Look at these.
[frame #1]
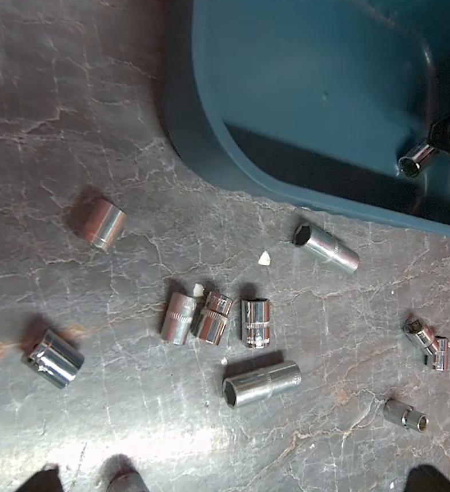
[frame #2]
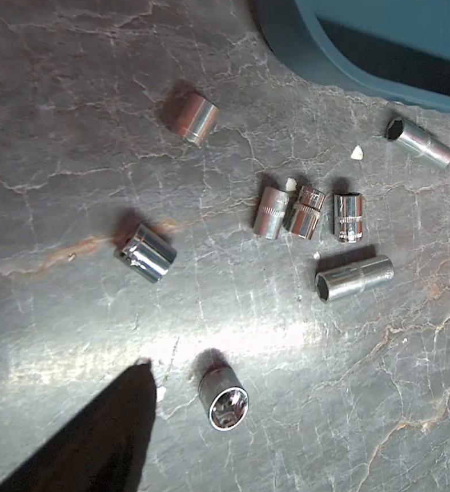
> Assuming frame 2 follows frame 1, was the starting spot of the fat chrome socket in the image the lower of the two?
yes
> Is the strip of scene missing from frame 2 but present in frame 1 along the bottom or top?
top
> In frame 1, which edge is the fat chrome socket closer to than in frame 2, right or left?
left
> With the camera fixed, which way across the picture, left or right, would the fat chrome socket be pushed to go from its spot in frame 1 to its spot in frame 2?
right
